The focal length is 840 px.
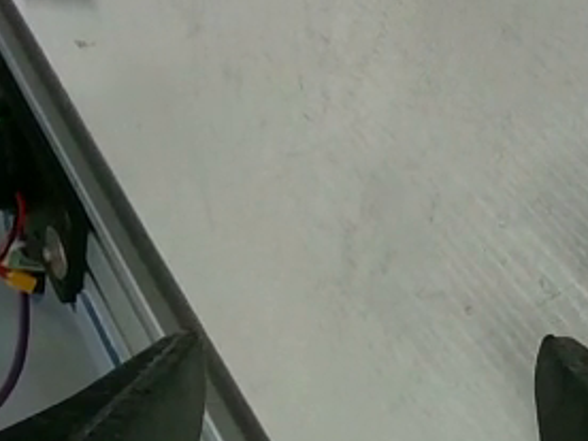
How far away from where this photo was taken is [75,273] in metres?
0.46

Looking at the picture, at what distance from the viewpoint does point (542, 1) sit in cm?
16.4

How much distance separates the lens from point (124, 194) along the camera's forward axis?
39.9cm

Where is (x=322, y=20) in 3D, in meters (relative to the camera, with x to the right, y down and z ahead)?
(0.008, -0.055, 0.231)

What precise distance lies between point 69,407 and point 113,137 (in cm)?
29.3

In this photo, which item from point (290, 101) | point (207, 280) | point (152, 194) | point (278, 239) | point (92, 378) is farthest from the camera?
point (92, 378)

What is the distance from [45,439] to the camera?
0.314 ft

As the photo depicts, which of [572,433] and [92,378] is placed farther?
[92,378]

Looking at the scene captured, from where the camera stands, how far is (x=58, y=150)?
0.45 m

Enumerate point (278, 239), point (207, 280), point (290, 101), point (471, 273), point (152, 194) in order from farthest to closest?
point (152, 194), point (207, 280), point (278, 239), point (290, 101), point (471, 273)

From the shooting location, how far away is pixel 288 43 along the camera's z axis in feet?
0.81

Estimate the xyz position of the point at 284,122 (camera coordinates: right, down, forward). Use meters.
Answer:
(-0.003, -0.030, 0.258)

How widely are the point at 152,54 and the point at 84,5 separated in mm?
77

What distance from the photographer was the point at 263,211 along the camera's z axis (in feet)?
0.92

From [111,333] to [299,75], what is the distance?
240mm

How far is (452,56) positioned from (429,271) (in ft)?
0.18

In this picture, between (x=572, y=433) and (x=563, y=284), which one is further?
(x=563, y=284)

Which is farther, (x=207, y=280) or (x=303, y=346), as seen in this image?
(x=207, y=280)

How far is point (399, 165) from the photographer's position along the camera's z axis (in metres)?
0.21

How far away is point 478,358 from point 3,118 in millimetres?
375

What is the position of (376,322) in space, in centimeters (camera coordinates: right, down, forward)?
(2.3, 2.9, 23.4)

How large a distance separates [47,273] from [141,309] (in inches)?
4.65

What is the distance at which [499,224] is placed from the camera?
0.608 feet
